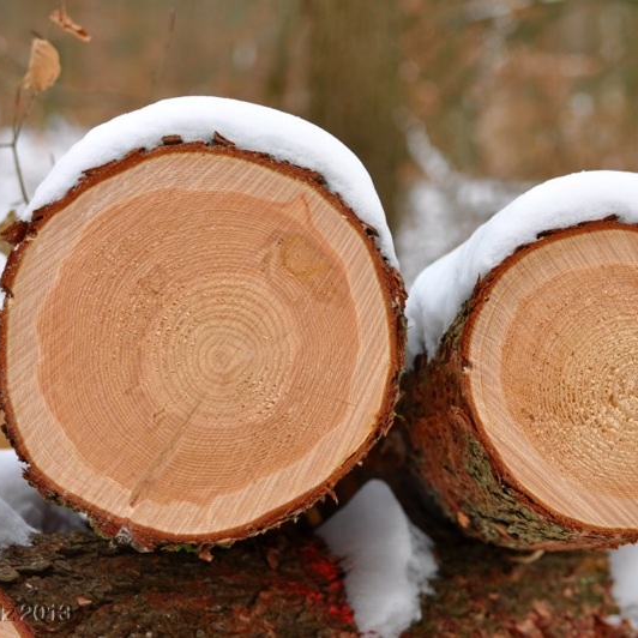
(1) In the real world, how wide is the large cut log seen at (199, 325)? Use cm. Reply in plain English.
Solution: Edge to edge, the large cut log seen at (199, 325) spans 33.3 centimeters.
